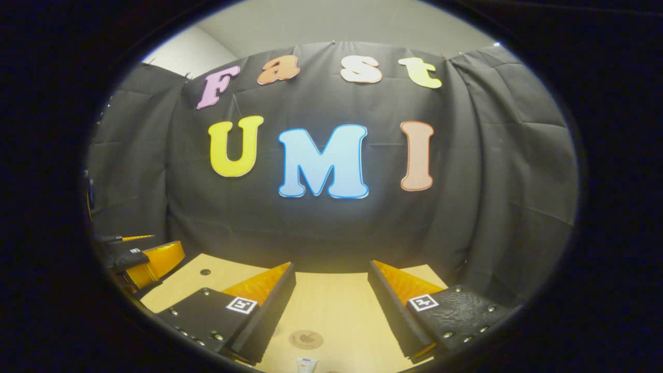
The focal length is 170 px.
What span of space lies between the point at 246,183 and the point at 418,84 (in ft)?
3.436

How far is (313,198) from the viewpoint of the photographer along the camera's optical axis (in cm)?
66.5

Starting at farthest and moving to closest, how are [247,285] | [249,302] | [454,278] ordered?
[454,278]
[247,285]
[249,302]

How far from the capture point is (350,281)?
0.578m

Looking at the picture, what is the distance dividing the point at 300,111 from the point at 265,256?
0.778 m

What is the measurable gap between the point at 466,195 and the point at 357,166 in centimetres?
57.7

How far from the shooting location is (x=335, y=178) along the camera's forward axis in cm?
65.7

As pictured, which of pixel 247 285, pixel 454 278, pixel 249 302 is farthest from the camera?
pixel 454 278

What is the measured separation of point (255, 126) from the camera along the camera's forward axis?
668 millimetres

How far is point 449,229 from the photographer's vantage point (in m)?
0.642

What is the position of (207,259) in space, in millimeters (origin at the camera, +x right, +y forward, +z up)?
(-640, 606, -401)

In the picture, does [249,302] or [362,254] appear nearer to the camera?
[249,302]

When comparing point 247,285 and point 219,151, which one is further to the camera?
point 219,151

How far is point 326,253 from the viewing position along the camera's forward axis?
675 millimetres

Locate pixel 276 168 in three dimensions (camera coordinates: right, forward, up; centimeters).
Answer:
(-23.3, 66.8, 10.5)

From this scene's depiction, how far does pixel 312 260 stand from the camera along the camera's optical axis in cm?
68.0

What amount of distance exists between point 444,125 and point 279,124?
0.789m

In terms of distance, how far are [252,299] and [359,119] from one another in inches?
28.93

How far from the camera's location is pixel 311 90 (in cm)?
65.2

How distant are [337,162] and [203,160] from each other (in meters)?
0.700

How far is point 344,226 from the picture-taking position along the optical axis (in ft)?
2.179

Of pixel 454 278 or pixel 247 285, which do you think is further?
pixel 454 278

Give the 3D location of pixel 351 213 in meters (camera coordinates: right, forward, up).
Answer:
(0.079, 0.659, -0.103)
